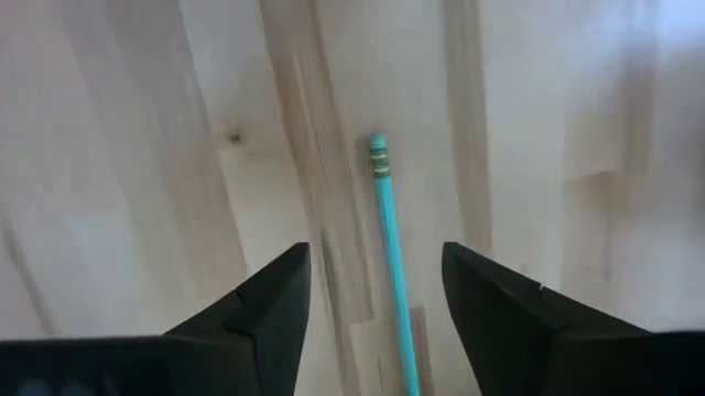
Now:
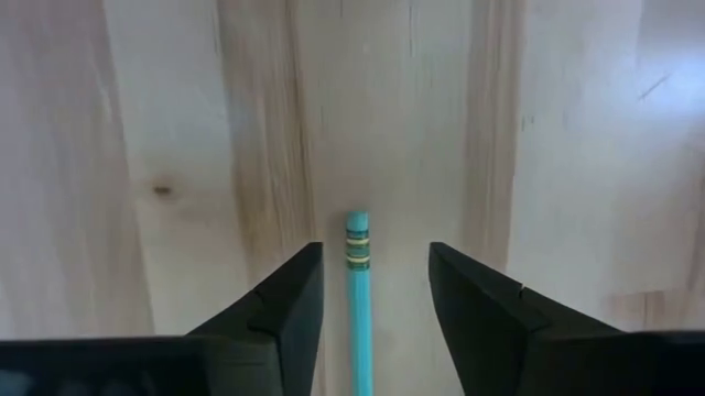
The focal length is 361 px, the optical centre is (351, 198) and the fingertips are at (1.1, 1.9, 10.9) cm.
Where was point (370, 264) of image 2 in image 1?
[390, 173]
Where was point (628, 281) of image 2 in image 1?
[580, 166]
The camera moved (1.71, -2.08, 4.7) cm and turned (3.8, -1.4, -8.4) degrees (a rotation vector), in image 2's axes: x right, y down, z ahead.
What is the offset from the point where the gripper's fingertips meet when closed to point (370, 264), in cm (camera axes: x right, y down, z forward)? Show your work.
In image 1: (390, 173)
Lens distortion: small
Without the rotation = (390, 173) rotated by (-3.8, 1.4, 8.4) degrees = (400, 203)
Shift in y = 203 − 264 = -61 px
Pixels from centre = 203 − 198 = 5 px
Depth = (focal length × move down − pixels from centre × move ahead) ÷ shift = (361 × (-2.08) − 5 × 4.7) ÷ (-61) = (-750.88 − 23.5) ÷ (-61) = -774.38 ÷ (-61) = 12.7 cm
Right of the camera = (x − centre x) × depth ÷ focal length = (370 − 351) × 12.7 ÷ 361 = 0.7 cm
Down from the camera = (y − centre y) × depth ÷ focal length = (264 − 198) × 12.7 ÷ 361 = 2.3 cm
Offset = (right, down, depth) − fingertips = (0.7, 2.3, 12.7) − (1.1, 1.9, 10.9) = (-0.4, 0.4, 1.8) cm
Between the fingers? no
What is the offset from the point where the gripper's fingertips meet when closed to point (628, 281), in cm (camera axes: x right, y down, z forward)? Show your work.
In image 1: (580, 166)
Lens distortion: small
Without the rotation = (580, 166) rotated by (-3.8, 1.4, 8.4) degrees = (593, 225)
Shift in y = 225 − 281 = -56 px
Pixels from centre = 225 − 198 = 27 px
Depth = (focal length × move down − pixels from centre × move ahead) ÷ shift = (361 × (-2.08) − 27 × 4.7) ÷ (-56) = (-750.88 − 126.9) ÷ (-56) = -877.78 ÷ (-56) = 15.7 cm
Right of the camera ≈ 12.2 cm
Down from the camera ≈ 3.7 cm
Offset = (right, down, depth) − fingertips = (12.2, 3.7, 15.7) − (1.1, 1.9, 10.9) = (11.1, 1.8, 4.8) cm
Between the fingers? no
